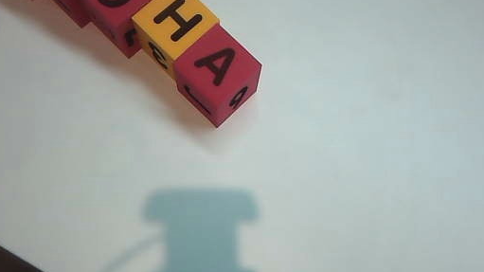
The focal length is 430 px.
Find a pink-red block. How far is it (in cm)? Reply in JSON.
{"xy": [216, 71], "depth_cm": 33.5}
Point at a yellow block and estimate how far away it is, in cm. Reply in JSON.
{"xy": [170, 24], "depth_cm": 34.1}
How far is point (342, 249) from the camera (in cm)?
36.2
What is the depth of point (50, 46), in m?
0.39
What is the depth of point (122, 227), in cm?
35.7
